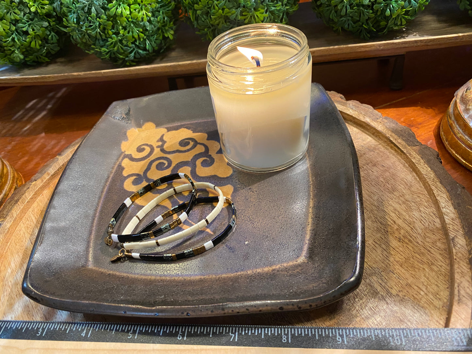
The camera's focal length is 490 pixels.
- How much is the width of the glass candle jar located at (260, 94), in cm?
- Roughly 6.8 cm.
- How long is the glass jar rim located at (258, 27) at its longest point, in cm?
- Around 6.9 cm long.
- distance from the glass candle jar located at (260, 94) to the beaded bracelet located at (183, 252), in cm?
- 11.4 cm or so.
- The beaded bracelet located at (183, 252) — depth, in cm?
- I'd estimate 31.4 cm.
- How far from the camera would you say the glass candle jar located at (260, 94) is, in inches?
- Close to 12.5 in.
